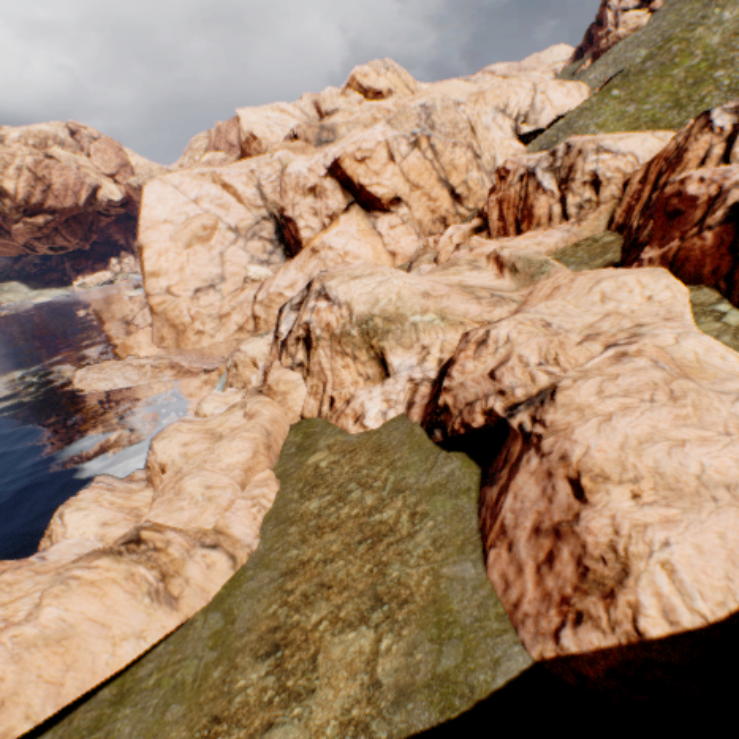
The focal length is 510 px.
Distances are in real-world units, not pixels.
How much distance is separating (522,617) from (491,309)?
1860 cm

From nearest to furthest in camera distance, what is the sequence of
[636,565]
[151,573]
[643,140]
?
[636,565], [151,573], [643,140]

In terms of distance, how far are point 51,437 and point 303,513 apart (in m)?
28.1

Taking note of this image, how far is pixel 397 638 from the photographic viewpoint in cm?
1231

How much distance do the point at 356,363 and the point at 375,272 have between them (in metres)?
5.69

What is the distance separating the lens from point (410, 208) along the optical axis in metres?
61.4

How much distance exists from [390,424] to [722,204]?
16738 millimetres

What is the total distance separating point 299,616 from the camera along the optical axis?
14.4 meters

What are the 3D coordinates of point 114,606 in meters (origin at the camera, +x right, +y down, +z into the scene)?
(-7.34, 6.86, 14.58)

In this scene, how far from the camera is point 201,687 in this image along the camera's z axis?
13296mm

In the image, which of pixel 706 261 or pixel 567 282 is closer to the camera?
pixel 706 261

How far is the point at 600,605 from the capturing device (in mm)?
9582

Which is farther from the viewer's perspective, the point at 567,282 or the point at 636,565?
the point at 567,282

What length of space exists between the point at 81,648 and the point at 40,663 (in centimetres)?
98

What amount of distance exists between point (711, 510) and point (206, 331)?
56.2 m

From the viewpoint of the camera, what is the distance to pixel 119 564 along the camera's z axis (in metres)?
15.5

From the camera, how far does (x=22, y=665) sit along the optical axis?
494 inches

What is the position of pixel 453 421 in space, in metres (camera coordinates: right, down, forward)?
(3.12, 1.94, 18.67)

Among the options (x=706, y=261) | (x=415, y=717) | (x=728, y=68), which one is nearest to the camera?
(x=415, y=717)

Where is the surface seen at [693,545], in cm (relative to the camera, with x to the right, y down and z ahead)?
(627, 340, 960)

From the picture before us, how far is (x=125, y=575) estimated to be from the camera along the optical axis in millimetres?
15245

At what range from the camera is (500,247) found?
35.2m

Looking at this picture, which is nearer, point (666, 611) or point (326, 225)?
point (666, 611)
